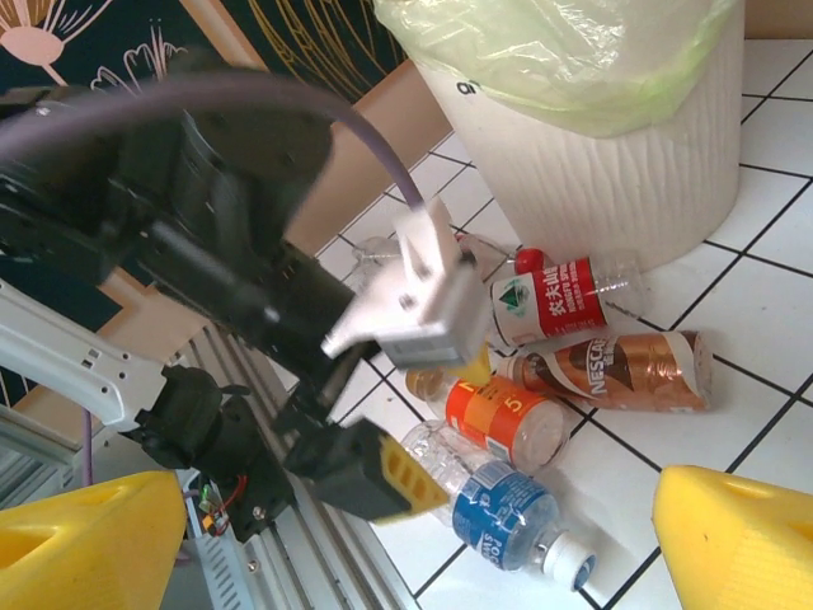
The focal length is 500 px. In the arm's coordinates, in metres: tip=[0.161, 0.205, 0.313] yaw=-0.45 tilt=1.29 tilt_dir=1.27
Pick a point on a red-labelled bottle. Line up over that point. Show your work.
Red-labelled bottle: pixel (559, 300)
Going straight down, the gripper lands: below the picture
Error right in the picture ≈ 0.020 m
Error up in the picture ≈ 0.269 m
Picture right, in the arm's axes = (cos(yaw), sin(yaw)) = (cos(-0.45), sin(-0.45)) = (0.900, -0.435)
Picture up, in the arm's axes = (-sin(yaw), cos(yaw)) = (0.435, 0.900)
Move = error right * picture right + error up * picture up = 0.020 * (0.900, -0.435) + 0.269 * (0.435, 0.900) = (0.135, 0.233) m
Goal = tip + move = (0.161, 0.205) + (0.135, 0.233) = (0.296, 0.438) m
Length of the move = sqrt(0.135^2 + 0.233^2) = 0.269 m
Lined up already (within 0.02 m)? 0.269 >= 0.02, so no
